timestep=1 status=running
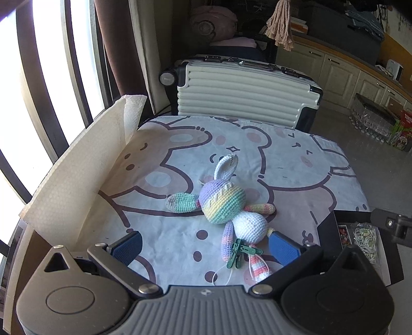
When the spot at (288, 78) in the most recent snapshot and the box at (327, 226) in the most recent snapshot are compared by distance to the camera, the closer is the box at (327, 226) in the most recent snapshot.
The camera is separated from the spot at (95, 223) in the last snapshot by 355 mm.
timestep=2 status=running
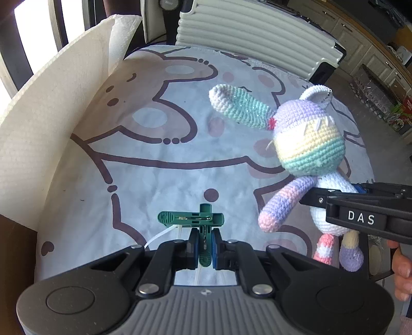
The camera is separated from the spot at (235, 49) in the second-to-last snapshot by 584 mm.
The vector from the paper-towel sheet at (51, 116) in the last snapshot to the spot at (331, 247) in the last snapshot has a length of 375 mm.
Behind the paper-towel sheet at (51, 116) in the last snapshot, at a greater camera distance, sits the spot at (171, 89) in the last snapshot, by 144 mm.
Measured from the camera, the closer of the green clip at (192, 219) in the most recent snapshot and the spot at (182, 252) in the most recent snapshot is the spot at (182, 252) in the most recent snapshot.
